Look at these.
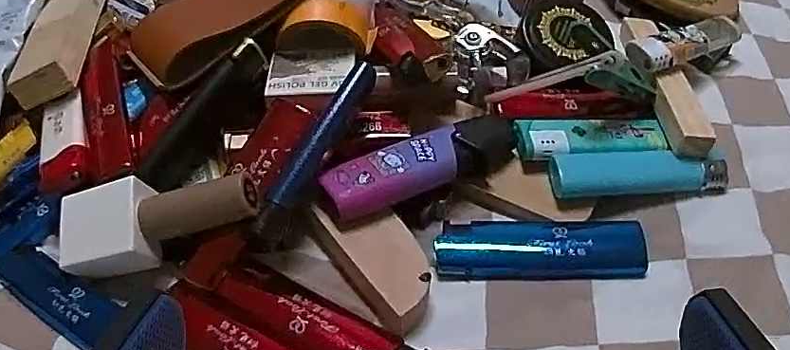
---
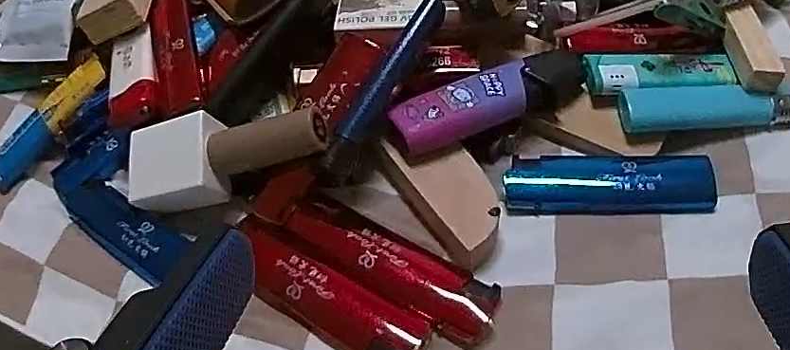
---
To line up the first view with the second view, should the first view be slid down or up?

Up

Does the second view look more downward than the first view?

Yes

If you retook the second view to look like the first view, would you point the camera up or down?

Up

